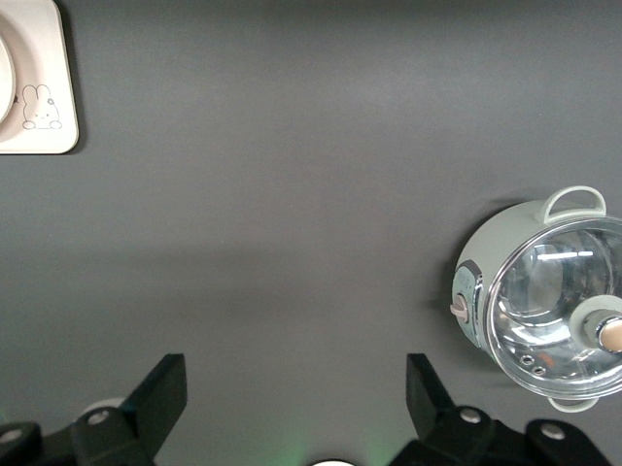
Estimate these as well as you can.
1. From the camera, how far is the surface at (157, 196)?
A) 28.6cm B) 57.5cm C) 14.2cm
B)
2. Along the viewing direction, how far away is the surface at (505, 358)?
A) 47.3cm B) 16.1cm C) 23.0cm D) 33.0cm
A)
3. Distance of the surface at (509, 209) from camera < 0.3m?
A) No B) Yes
A)
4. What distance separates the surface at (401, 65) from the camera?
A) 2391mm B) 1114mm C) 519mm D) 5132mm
C)
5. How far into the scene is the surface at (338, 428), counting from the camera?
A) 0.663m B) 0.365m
A)
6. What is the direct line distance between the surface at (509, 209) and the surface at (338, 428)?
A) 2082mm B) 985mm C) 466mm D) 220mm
C)
